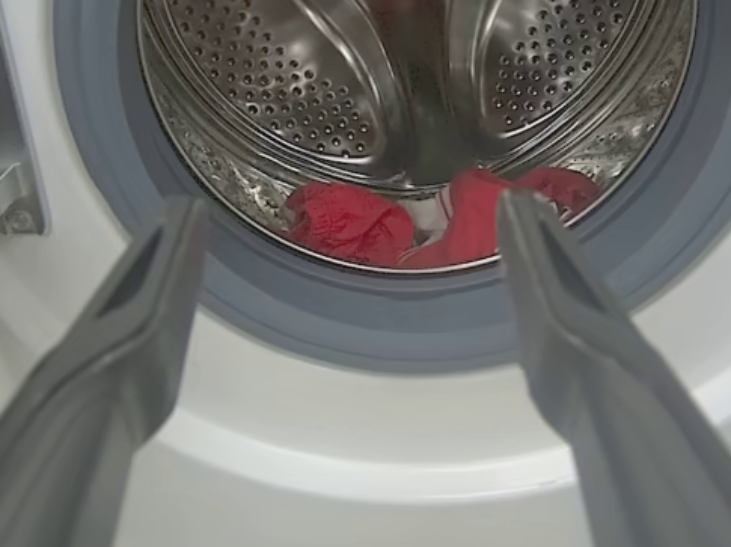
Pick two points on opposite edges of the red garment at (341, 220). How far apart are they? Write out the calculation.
Actual span ≈ 10.6 cm
Opposite edges: (287, 207), (414, 239)
Span in the image = sqrt((414 - 287)^2 + (239 - 207)^2) = 131 px
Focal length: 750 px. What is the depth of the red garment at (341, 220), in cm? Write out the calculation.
Depth = focal length * actual span / span in the image = 750 * 10.6 / 131 = 60.7 cm
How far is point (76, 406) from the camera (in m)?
0.077
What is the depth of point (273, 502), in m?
0.448
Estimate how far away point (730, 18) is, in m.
0.339
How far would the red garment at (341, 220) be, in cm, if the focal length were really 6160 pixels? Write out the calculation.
Depth = focal length * actual span / span in the image = 6160 * 10.6 / 131 = 498.4 cm
